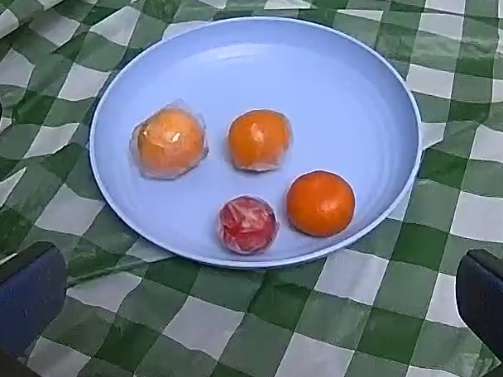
Which would be easier to squeeze onto a nearly full shelf, the red fruit at (246,222) or the light blue plate at (352,114)? the red fruit
If the red fruit at (246,222) and the light blue plate at (352,114) were each packed in a box cut exactly to size, which box would the red fruit at (246,222) go into, the bigger box or the smaller box? the smaller box
Would the light blue plate at (352,114) sit on the left once the photo is rotated through 180 degrees? yes
